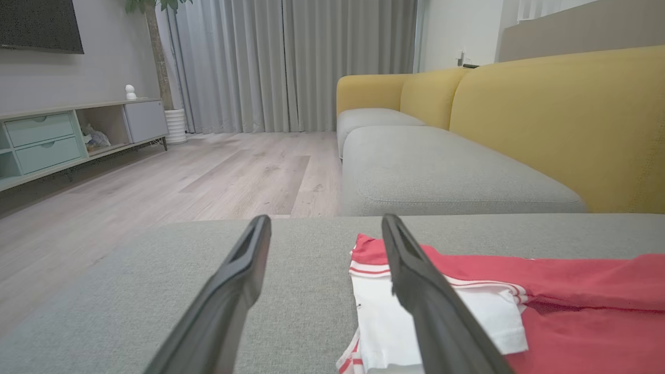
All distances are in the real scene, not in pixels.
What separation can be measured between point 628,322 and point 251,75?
3.826m

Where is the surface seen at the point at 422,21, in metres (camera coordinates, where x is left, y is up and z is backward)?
(-0.976, 1.788, -3.084)

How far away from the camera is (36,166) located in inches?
57.32

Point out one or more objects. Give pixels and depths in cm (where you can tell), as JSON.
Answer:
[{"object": "yellow-backed sofa", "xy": [576, 125], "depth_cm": 74.8}, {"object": "dark TV", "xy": [16, 14]}]

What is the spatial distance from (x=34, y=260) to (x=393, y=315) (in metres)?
1.398

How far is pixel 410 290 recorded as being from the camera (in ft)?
0.256

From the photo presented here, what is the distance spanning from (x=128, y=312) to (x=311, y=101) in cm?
355.2

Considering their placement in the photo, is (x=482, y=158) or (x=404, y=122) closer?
(x=482, y=158)

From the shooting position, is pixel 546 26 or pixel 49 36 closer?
pixel 546 26

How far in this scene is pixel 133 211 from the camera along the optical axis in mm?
1372

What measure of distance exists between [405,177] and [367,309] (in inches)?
20.18

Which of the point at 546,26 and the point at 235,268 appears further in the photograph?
the point at 546,26

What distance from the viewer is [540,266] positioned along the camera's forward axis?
0.286 meters

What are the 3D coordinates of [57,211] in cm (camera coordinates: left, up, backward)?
(144.7, -12.7, -137.4)

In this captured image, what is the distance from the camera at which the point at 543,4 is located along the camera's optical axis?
1544mm

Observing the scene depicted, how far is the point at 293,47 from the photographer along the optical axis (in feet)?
11.170

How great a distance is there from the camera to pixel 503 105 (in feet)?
3.601

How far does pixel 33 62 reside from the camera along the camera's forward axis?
5.680 feet
